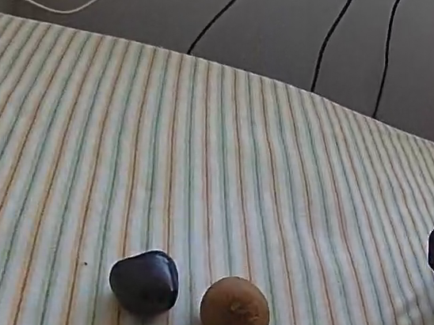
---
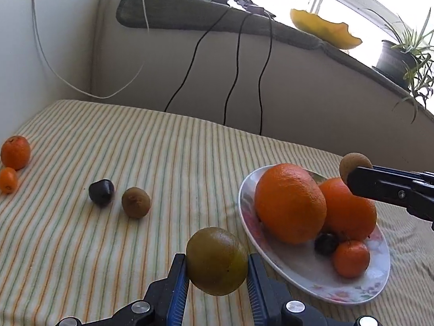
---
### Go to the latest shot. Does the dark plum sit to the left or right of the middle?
Right

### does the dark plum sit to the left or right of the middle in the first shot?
Left

